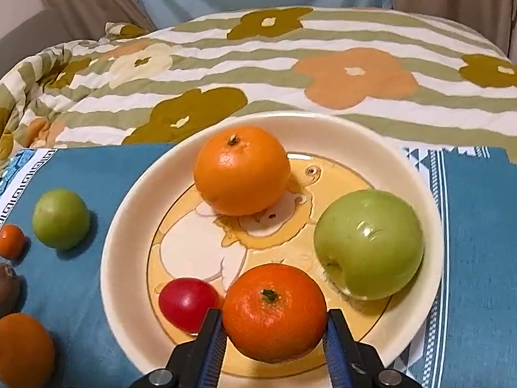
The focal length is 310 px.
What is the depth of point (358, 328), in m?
0.15
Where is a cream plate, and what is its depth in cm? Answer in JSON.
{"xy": [163, 235], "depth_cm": 21.0}
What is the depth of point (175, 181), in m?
0.22
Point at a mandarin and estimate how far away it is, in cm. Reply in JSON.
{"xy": [22, 348], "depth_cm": 14.4}
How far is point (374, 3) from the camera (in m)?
1.02
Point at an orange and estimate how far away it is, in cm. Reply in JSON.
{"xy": [275, 311], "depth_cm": 9.9}
